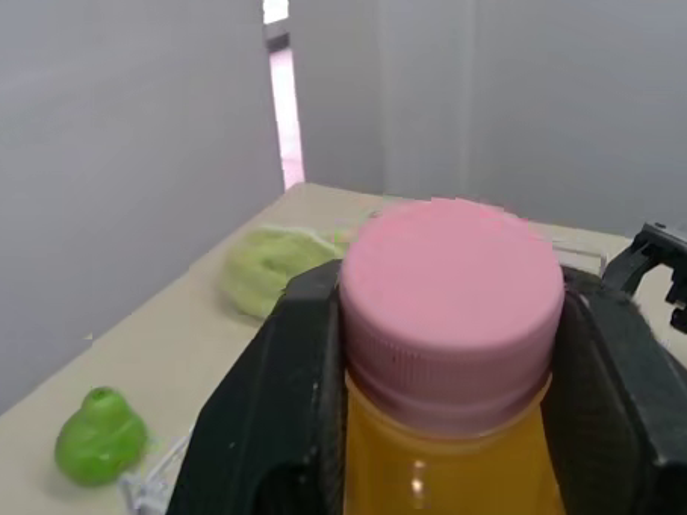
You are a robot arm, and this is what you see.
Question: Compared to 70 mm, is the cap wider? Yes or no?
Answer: No.

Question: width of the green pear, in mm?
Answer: 70 mm.

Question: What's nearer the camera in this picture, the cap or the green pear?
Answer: The cap.

